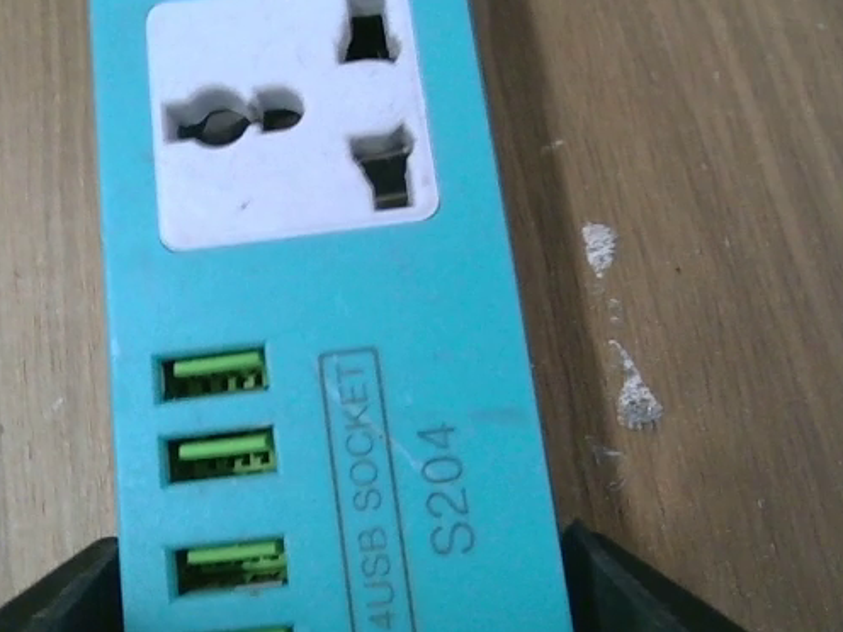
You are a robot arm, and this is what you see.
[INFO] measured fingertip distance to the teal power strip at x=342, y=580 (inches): 1.0
